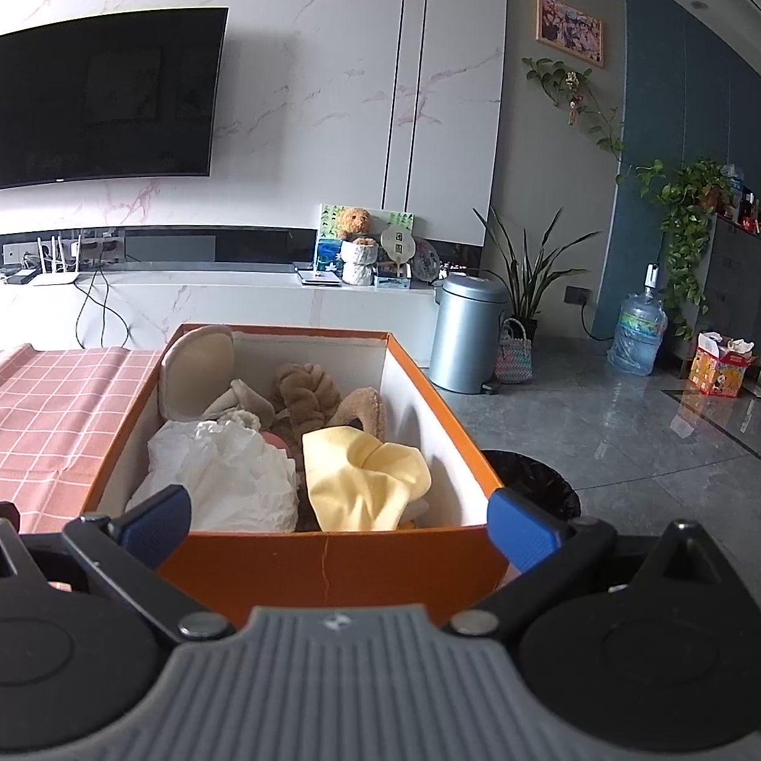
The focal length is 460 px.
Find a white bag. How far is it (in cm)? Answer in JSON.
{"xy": [240, 481], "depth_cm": 27.4}
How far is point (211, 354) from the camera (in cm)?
37.7
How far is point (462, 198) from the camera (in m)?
1.770
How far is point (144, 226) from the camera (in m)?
1.600
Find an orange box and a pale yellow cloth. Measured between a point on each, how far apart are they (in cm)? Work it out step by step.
Orange box: at (445, 565), depth ≈ 20.2 cm
Pale yellow cloth: at (363, 481), depth ≈ 26.0 cm
Gap in the image plane ≈ 4.7 cm
Depth gap = 26.0 − 20.2 = 5.8 cm
Distance = √(gap in the image plane² + depth gap²) = √(4.7² + 5.8²) = 7.5 cm
